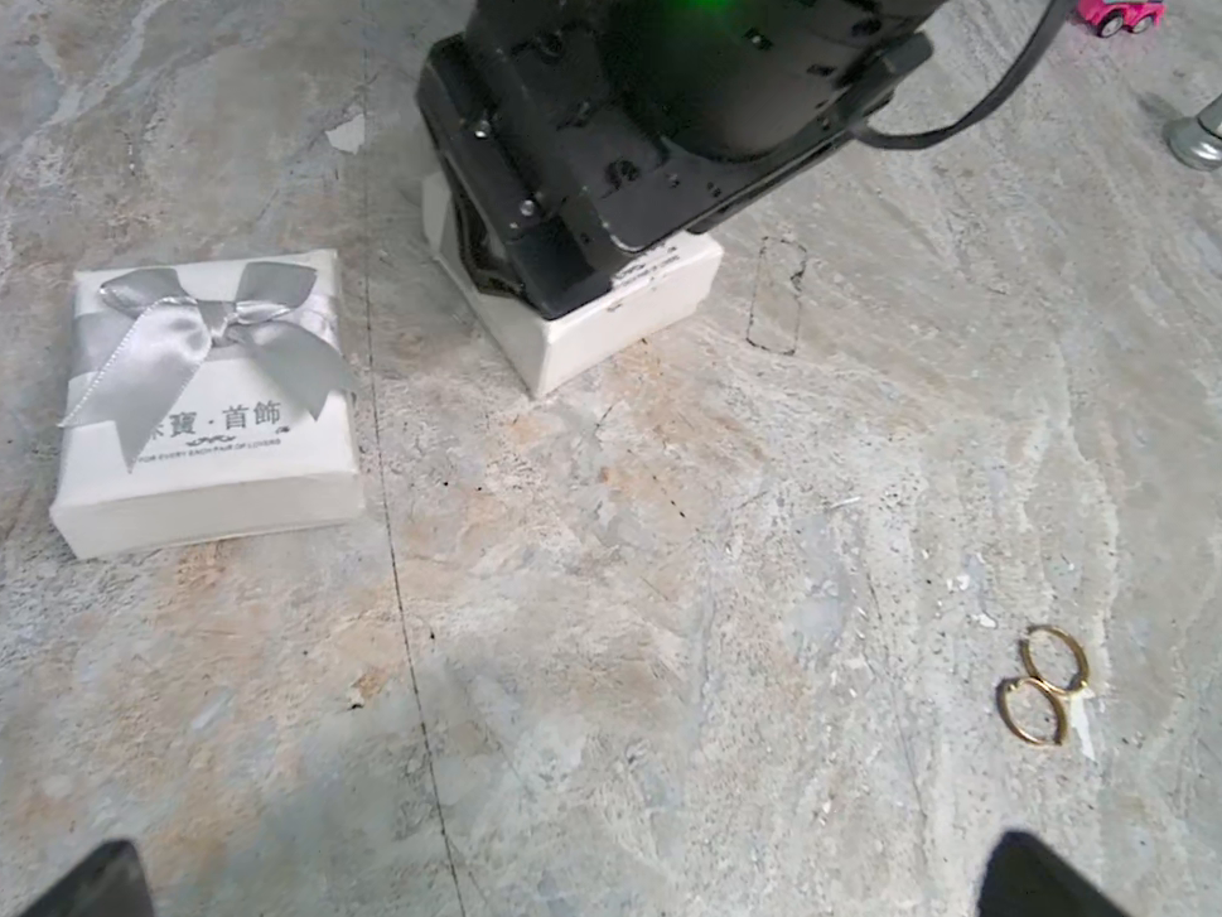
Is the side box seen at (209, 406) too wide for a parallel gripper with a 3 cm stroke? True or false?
true

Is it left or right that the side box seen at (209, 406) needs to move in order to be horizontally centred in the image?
right

